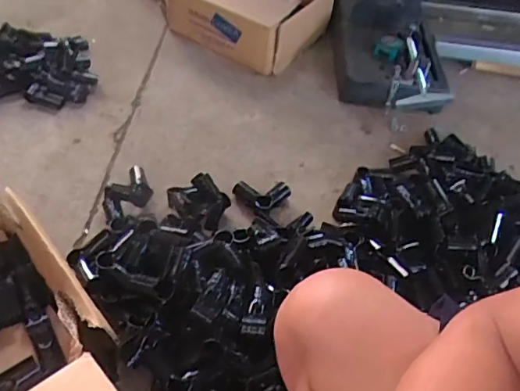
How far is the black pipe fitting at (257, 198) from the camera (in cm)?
95.9
